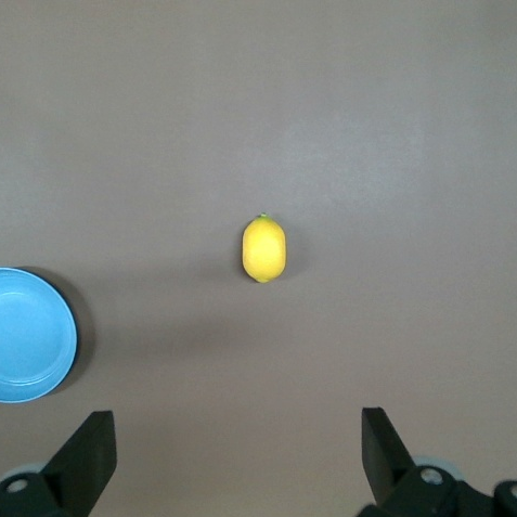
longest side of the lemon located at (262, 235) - 9 cm
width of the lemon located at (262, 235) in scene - 5 cm
